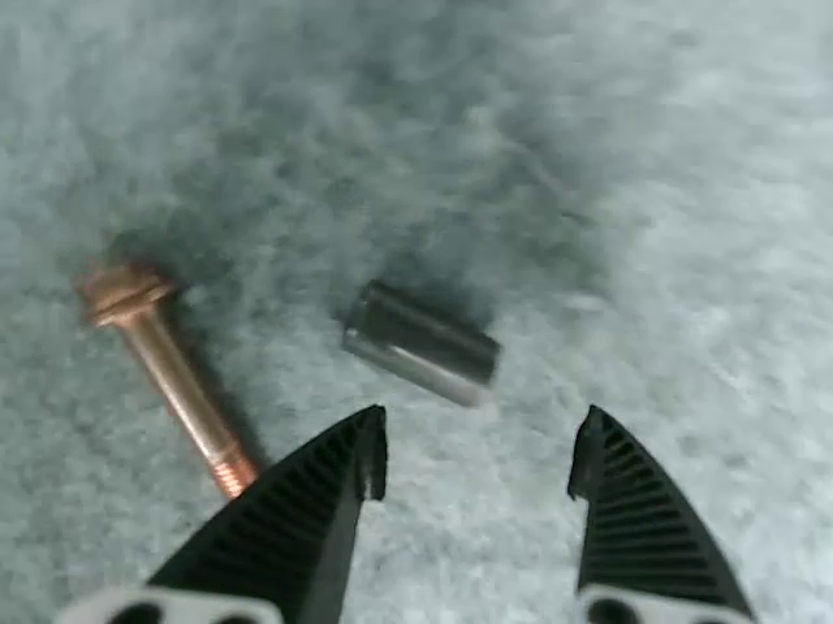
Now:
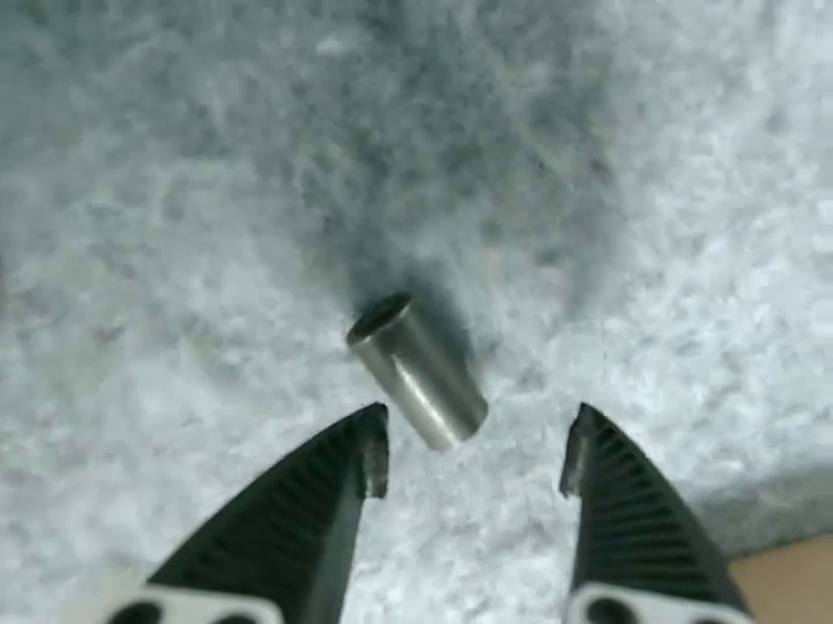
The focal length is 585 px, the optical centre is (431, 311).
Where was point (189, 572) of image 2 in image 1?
on the gripper
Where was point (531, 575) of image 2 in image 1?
out of view
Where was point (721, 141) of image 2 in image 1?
out of view
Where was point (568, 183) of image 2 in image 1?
[739, 389]
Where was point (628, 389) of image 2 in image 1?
[801, 557]
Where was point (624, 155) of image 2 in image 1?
[782, 361]
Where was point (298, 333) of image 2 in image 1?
[527, 534]
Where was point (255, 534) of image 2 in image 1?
on the gripper
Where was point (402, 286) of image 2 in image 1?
hidden
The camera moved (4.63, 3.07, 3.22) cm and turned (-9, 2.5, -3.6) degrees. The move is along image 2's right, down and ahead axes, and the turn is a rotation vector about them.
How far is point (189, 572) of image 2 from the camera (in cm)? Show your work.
Same point in image 1: it moves with the camera, so can't triangulate
Depth ≈ 7.8 cm
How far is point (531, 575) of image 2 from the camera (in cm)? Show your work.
Same point in image 1: out of view, so can't triangulate
Depth ≈ 16.8 cm
